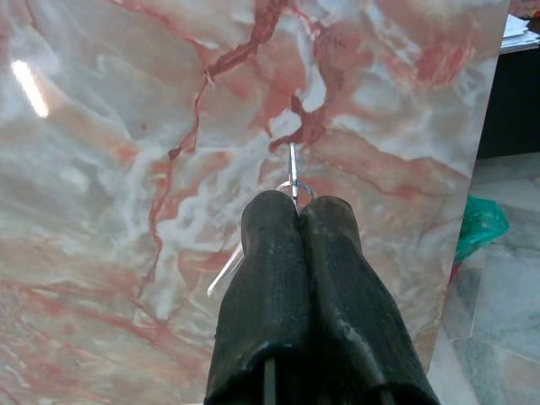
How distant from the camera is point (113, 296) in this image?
0.429 metres

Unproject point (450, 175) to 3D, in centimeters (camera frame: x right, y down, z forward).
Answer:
(17.3, -2.9, 33.1)

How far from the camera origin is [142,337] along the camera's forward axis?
0.485 metres

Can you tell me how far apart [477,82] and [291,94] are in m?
0.153

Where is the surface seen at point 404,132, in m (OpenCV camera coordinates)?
(0.117, -0.065, 0.301)

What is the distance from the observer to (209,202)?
34.3cm

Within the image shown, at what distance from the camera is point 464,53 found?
0.262 m

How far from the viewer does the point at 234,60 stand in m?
0.261

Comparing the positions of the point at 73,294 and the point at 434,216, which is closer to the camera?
the point at 434,216

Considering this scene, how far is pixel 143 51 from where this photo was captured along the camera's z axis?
0.256 m

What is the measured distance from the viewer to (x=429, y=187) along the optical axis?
339 mm

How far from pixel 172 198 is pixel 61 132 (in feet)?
0.368

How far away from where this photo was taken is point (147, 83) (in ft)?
0.886

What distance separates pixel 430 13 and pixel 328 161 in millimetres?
138

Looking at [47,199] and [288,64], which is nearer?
[288,64]

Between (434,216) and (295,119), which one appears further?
(434,216)

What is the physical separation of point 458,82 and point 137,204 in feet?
1.032
